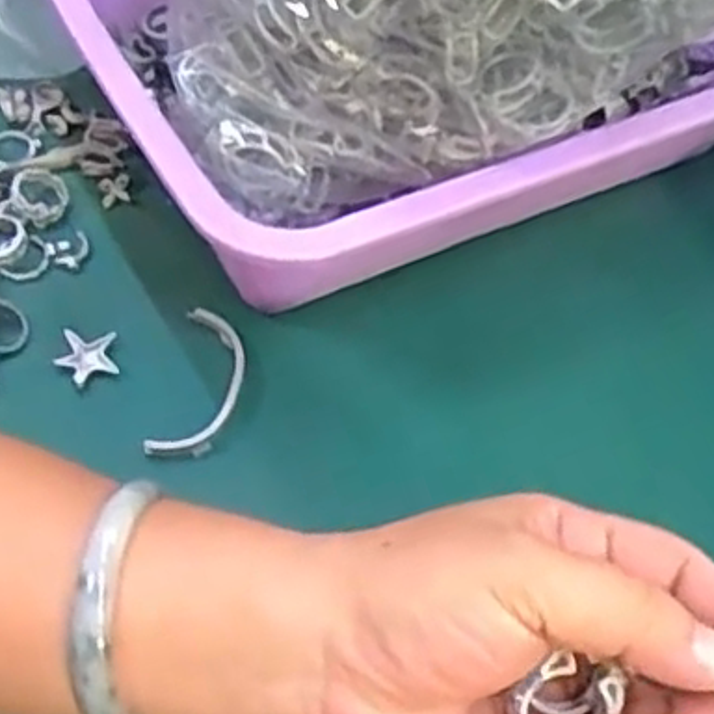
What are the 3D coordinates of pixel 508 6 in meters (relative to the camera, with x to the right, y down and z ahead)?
(0.046, -0.108, 0.345)

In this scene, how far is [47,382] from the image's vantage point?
16.03 inches

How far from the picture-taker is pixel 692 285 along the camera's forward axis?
1.623ft

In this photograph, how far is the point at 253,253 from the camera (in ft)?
1.178

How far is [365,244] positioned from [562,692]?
0.148 meters

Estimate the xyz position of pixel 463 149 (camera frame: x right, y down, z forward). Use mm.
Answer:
(37, -73, 396)

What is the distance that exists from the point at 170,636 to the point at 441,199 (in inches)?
6.84

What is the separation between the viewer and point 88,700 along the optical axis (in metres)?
0.287

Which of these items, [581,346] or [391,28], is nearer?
[391,28]

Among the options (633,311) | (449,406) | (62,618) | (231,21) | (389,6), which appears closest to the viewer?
(62,618)

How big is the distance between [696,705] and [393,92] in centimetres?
20.7

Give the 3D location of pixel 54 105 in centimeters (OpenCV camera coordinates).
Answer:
(-13.3, -11.1, 47.7)

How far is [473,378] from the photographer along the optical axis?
17.38 inches

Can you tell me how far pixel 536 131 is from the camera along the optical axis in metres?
0.391

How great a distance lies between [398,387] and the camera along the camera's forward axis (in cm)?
43.1

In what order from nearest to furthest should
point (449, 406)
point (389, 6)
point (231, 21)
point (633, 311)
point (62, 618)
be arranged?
point (62, 618), point (389, 6), point (231, 21), point (449, 406), point (633, 311)

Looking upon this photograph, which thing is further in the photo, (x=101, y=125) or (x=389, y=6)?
(x=101, y=125)

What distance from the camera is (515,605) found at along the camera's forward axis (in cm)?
26.8

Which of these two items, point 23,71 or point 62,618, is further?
point 23,71

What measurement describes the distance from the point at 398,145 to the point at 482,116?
0.115 ft

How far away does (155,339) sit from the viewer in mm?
425

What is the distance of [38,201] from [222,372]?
10.9 centimetres

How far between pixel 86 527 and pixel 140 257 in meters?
0.175
